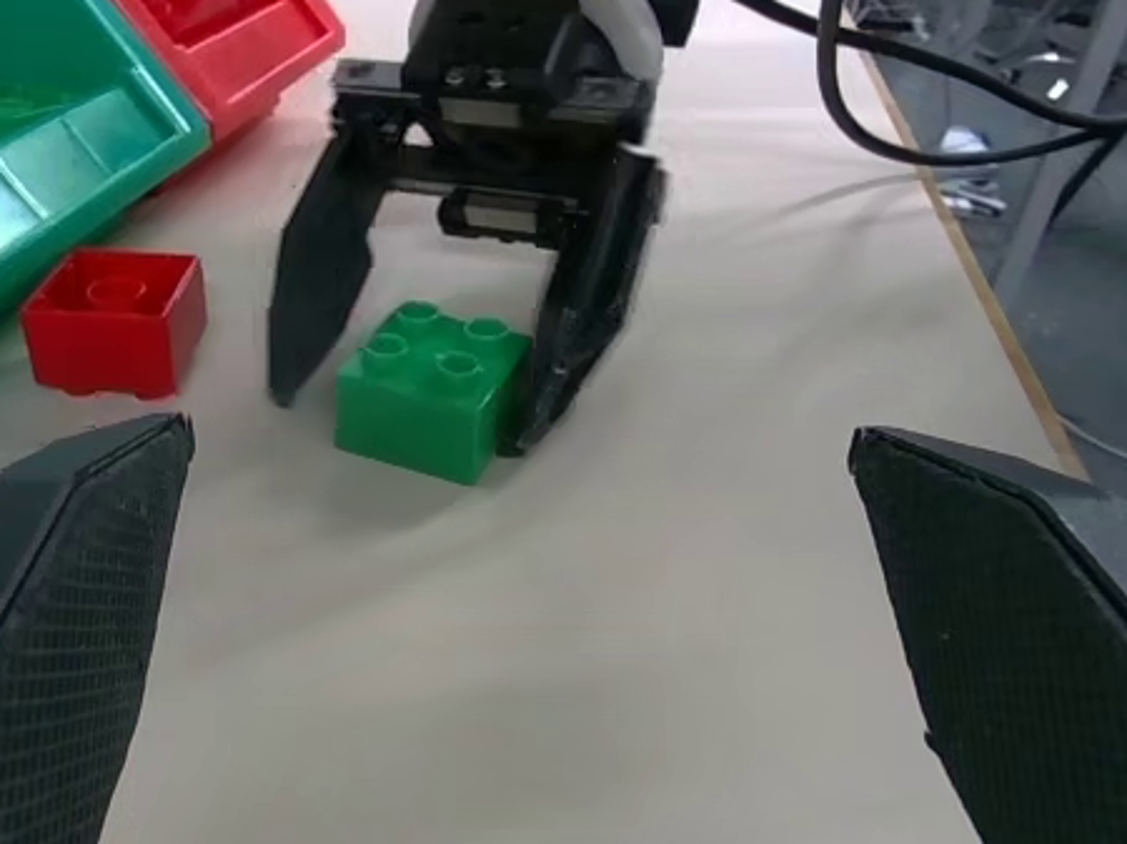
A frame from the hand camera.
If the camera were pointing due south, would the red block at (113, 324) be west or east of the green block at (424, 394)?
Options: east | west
east
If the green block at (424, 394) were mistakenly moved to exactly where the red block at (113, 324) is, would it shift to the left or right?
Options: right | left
left
